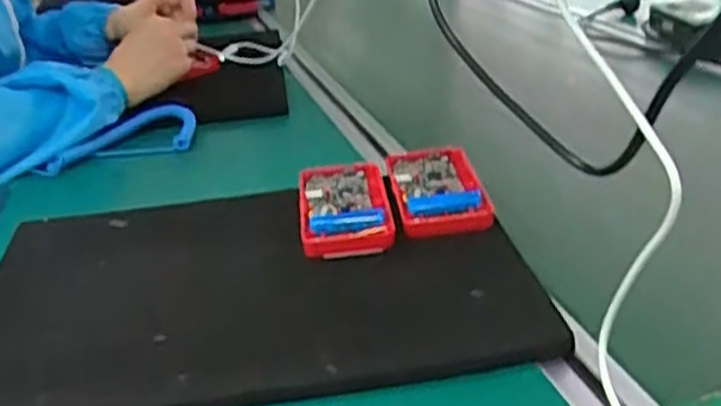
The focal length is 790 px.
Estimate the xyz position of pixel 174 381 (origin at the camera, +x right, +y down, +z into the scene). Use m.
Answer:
(-0.096, 0.092, 0.406)

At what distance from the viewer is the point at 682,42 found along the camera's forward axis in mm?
1002

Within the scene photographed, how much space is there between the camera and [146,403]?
392 millimetres

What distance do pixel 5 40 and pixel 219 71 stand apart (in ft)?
0.784

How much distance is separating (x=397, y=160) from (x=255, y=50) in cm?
35.2

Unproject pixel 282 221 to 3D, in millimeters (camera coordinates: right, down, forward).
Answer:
(-55, 13, 557)

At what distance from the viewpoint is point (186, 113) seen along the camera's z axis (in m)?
0.756

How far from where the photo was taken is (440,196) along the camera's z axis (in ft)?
1.837

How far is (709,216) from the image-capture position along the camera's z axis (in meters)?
0.874

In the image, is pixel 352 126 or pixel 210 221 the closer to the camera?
pixel 210 221

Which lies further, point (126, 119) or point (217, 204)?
point (126, 119)

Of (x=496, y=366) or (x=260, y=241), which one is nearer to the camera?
(x=496, y=366)

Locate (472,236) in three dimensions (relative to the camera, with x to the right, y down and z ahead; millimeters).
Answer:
(74, 22, 529)

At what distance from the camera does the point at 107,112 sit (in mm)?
784

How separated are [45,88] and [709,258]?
28.14 inches

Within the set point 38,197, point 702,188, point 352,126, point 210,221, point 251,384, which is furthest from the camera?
point 352,126

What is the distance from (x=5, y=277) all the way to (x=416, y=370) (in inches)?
10.83

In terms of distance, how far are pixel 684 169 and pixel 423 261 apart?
1.575 feet

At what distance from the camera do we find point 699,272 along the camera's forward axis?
2.909ft

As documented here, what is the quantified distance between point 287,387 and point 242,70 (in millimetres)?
596

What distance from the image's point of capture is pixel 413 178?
60.7 cm

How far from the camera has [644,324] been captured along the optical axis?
911mm

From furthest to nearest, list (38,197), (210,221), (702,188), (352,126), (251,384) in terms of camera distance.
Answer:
(352,126) > (702,188) > (38,197) > (210,221) > (251,384)
